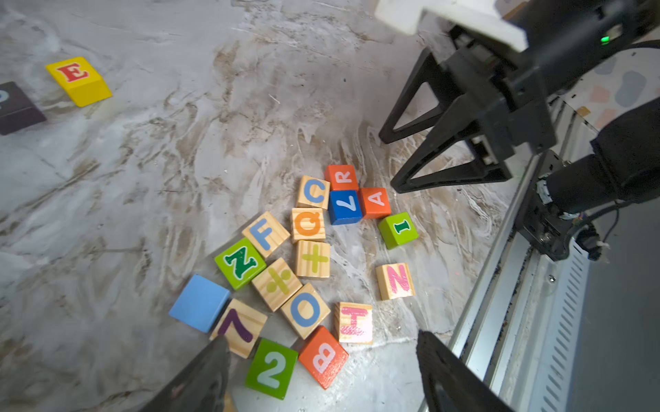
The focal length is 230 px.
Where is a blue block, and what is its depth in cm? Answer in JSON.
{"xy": [196, 309], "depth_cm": 16.4}
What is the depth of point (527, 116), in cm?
13.7
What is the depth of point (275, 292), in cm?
18.4
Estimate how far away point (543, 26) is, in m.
0.137
